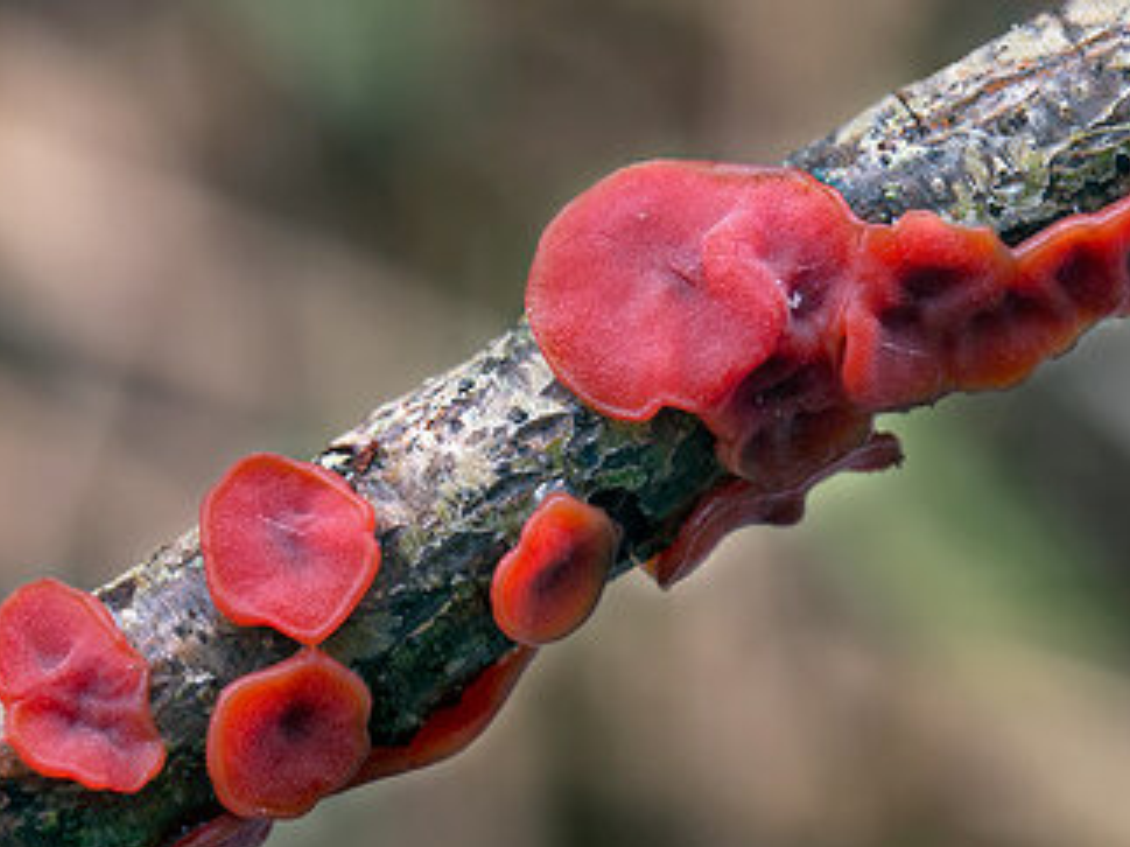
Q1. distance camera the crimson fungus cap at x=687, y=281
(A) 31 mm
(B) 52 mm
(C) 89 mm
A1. C

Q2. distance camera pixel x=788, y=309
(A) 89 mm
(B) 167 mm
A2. A

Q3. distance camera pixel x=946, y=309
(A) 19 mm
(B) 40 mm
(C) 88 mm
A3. C

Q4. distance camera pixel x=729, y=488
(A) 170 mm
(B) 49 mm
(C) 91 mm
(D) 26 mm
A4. C

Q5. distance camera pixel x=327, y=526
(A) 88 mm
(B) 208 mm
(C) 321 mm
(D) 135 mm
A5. A

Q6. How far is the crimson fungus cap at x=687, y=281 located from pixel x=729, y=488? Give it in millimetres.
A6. 6 mm

